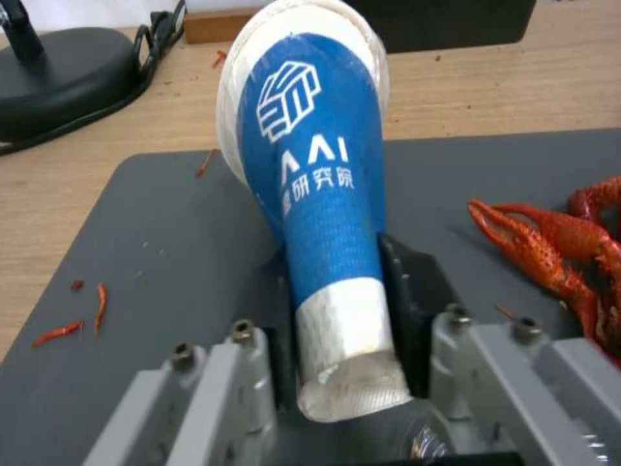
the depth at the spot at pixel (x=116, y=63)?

307 mm

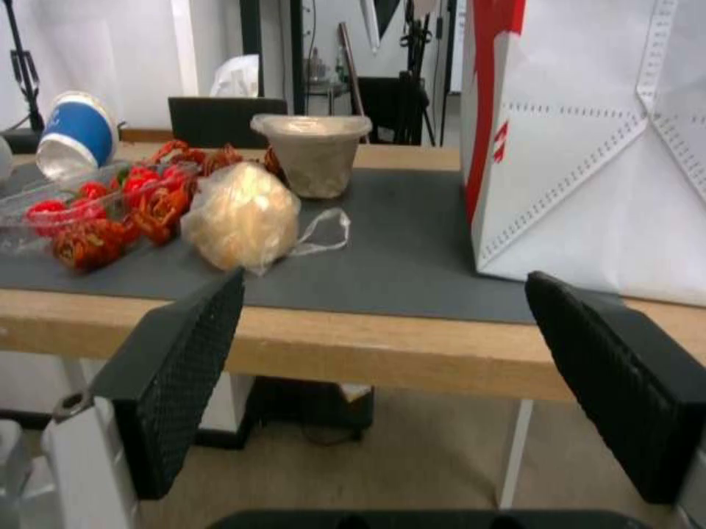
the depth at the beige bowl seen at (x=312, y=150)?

401 mm

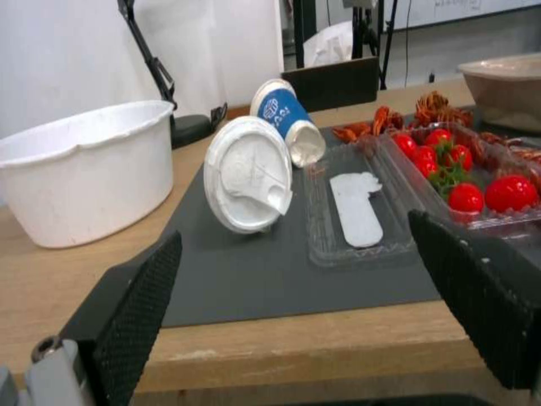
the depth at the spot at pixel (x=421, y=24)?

2275 mm

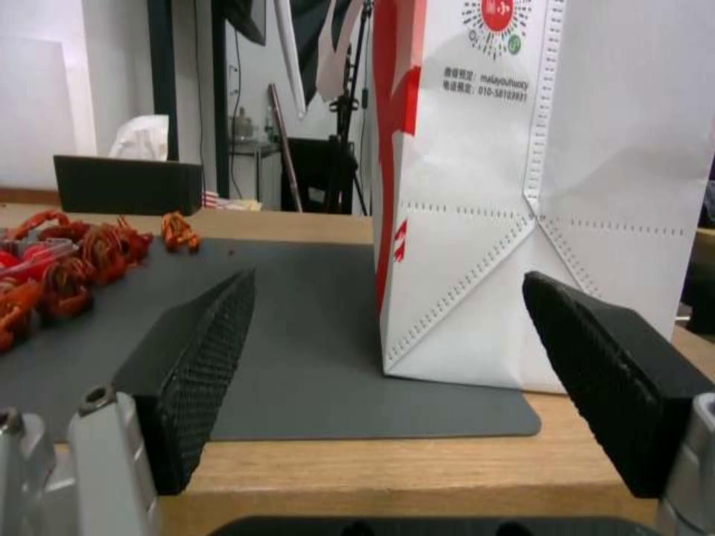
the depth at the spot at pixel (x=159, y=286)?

402 mm

